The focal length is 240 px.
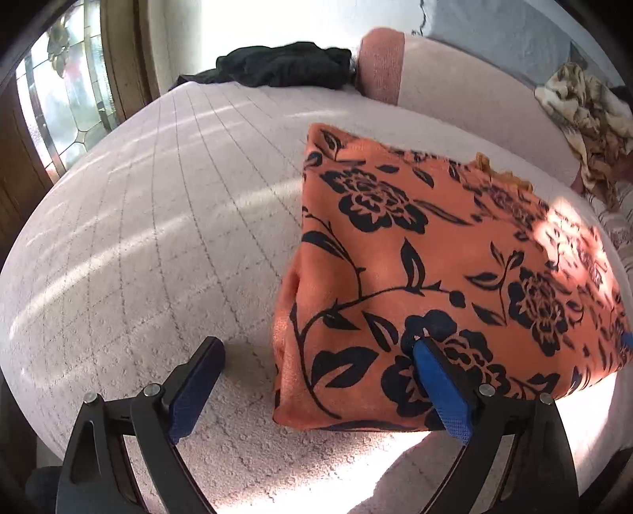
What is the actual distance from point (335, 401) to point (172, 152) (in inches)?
12.19

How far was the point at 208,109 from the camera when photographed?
32.7 cm

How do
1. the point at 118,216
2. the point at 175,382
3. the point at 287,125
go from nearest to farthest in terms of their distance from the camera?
the point at 175,382 < the point at 118,216 < the point at 287,125

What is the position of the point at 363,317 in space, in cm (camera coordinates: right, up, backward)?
(2.2, -2.1, -10.7)

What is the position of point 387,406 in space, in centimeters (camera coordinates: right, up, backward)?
(2.8, -5.3, -8.2)

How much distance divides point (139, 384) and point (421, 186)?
9.65 inches

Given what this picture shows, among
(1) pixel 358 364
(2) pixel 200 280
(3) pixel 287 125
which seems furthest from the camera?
(3) pixel 287 125

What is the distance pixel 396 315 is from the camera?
0.364 ft

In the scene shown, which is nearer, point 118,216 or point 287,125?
point 118,216

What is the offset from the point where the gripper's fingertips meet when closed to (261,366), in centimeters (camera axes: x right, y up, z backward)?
(-2.7, -1.2, 1.9)

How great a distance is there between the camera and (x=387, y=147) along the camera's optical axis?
0.685ft

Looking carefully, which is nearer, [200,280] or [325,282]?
[325,282]

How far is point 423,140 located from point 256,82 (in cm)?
34.9

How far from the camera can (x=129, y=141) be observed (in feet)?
0.891

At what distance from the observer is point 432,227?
5.92 inches

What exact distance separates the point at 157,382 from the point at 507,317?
0.668 ft

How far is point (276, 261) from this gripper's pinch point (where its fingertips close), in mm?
51

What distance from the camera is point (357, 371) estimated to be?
8.9 centimetres

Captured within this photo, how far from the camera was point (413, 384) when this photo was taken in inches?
3.49

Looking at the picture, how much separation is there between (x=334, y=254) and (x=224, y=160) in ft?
0.576

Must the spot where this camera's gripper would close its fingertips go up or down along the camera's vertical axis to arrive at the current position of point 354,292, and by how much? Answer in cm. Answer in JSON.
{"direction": "up", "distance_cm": 2.5}

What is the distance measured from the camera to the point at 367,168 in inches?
7.44

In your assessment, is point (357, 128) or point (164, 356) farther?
point (357, 128)

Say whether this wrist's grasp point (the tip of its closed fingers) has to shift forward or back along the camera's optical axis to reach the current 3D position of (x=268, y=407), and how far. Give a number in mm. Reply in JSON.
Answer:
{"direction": "back", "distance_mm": 31}

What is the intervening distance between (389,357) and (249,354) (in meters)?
0.067

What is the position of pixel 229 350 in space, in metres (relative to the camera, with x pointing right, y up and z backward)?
(-0.044, -0.040, -0.114)

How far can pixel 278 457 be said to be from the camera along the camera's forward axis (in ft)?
0.284
